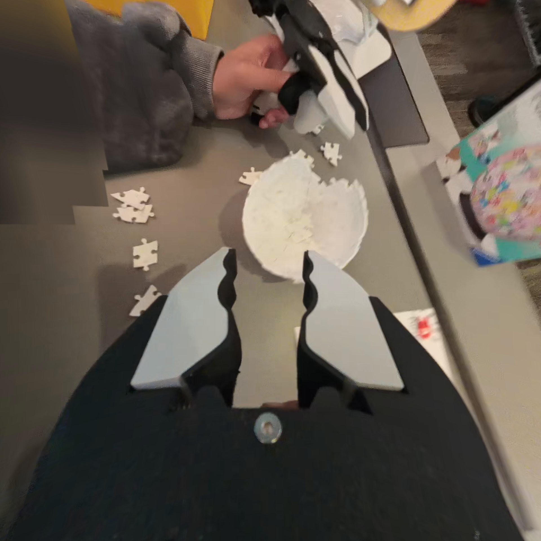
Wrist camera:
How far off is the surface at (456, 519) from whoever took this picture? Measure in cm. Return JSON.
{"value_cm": 3.8}
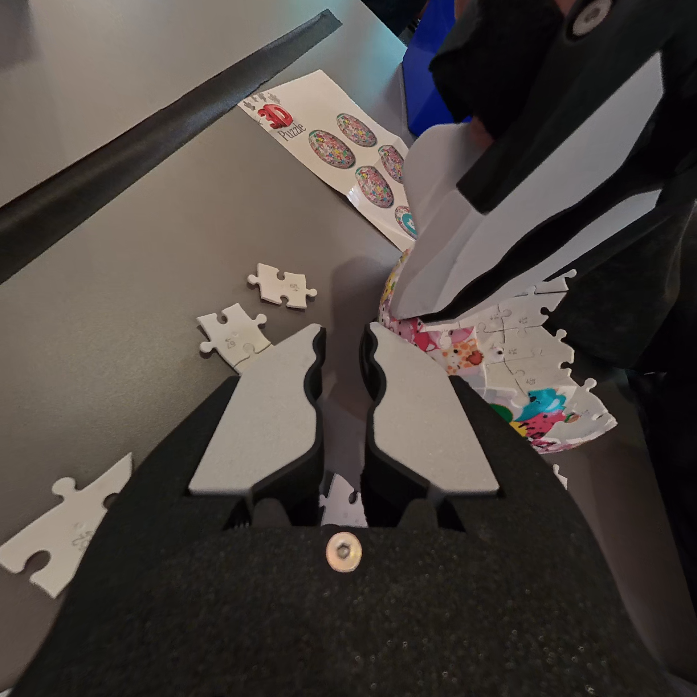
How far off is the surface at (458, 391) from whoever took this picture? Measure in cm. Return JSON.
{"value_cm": 8.8}
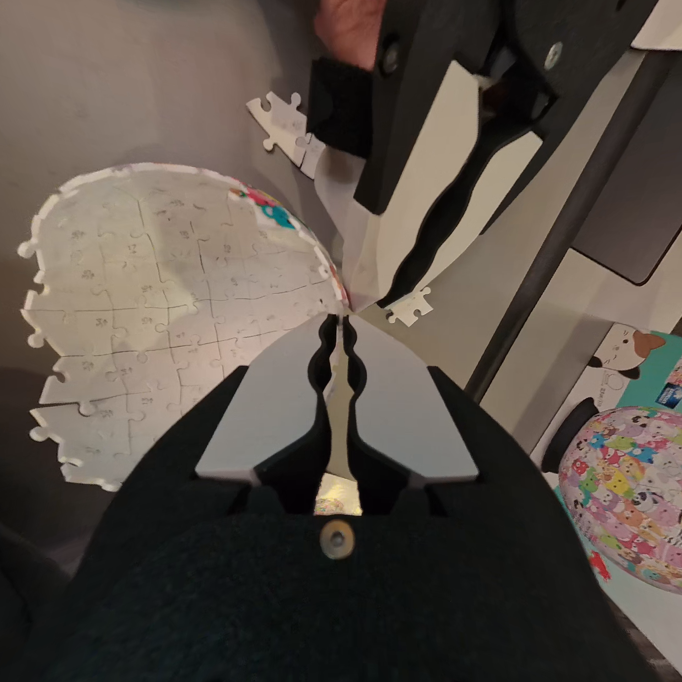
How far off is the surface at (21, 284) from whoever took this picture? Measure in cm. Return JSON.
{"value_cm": 16.9}
